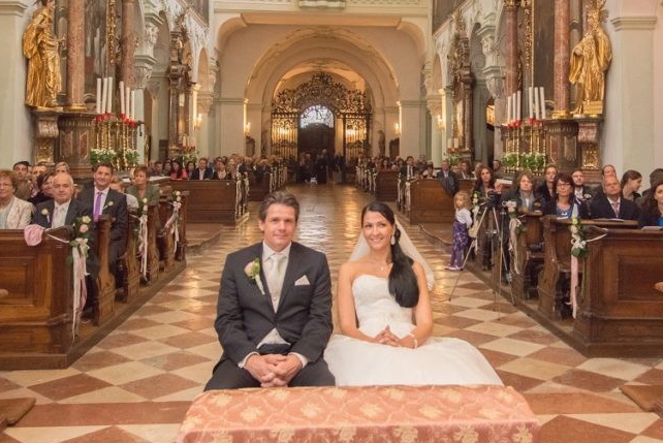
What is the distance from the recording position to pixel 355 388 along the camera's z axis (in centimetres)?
209

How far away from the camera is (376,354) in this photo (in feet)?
10.6

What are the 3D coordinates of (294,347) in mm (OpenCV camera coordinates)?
(-170, 589, 3285)

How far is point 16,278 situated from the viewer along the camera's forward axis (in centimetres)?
556

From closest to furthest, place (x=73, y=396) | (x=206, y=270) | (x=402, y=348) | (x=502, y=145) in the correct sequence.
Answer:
(x=402, y=348)
(x=73, y=396)
(x=206, y=270)
(x=502, y=145)

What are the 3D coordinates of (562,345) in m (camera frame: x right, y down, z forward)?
(2.00, 1.07, 6.03)

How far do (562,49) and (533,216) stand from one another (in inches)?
185

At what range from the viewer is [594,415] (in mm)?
4244

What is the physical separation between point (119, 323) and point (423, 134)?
73.9 feet

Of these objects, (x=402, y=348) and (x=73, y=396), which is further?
(x=73, y=396)

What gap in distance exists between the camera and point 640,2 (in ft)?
33.7

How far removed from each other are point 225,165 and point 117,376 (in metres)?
14.4

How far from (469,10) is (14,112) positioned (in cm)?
1266

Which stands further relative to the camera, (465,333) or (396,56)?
(396,56)

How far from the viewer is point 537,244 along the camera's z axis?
26.5 feet

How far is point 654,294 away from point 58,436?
4.69m

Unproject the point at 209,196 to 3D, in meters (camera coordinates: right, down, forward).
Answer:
(-2.84, -0.57, 16.51)

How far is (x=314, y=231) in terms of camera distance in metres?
14.2

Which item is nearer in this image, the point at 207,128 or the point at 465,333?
the point at 465,333

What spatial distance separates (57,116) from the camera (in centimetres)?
1049

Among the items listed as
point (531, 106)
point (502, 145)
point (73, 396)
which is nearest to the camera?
point (73, 396)

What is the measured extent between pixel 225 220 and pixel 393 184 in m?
9.18

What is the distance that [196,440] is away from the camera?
188 centimetres
